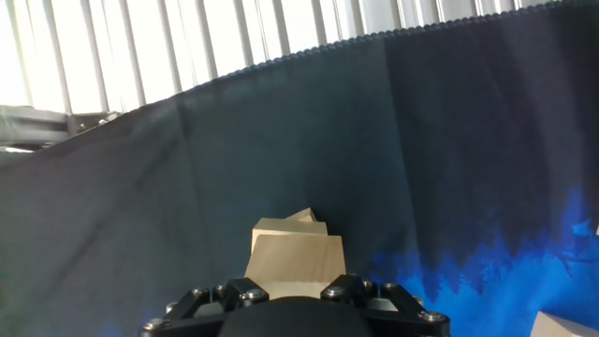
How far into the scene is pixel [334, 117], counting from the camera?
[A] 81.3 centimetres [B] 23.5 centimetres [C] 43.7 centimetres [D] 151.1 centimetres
C
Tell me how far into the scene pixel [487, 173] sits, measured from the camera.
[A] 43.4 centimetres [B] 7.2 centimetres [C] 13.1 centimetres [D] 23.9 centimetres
A
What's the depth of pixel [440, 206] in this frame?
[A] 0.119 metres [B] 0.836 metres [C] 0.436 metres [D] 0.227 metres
C
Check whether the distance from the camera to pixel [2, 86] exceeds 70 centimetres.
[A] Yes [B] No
B
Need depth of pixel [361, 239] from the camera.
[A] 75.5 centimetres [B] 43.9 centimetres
B
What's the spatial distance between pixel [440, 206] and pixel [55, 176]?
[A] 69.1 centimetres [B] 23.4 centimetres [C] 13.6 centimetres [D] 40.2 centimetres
D
